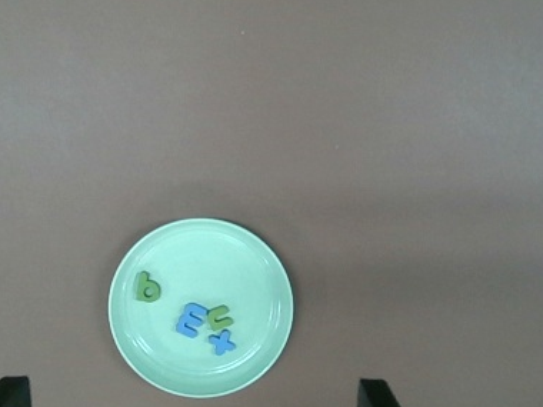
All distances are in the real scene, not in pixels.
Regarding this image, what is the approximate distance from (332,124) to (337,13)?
120 millimetres

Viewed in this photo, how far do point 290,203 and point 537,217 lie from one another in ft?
0.931

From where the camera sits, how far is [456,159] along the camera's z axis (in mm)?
636

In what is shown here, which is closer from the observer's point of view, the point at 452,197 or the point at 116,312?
the point at 116,312

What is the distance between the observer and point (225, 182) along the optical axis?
612mm

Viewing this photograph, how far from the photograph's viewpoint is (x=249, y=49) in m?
0.601

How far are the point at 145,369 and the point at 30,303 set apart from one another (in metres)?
0.149

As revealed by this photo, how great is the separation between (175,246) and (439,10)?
38.8 cm

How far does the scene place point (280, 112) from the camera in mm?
611

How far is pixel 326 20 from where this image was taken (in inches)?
23.87

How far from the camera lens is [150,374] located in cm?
60.3

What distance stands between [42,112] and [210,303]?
0.920ft

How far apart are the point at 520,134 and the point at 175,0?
41.1cm

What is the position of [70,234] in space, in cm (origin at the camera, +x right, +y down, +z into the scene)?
(-22.3, 3.5, 60.0)

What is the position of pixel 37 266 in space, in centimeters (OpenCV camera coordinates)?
(-26.1, 7.0, 59.9)

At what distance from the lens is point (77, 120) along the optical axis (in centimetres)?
58.9

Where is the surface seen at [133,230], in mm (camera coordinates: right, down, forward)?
(-153, 30, 606)

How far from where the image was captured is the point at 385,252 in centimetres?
63.7

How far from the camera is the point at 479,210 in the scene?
0.644 meters

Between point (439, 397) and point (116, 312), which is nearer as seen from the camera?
point (116, 312)
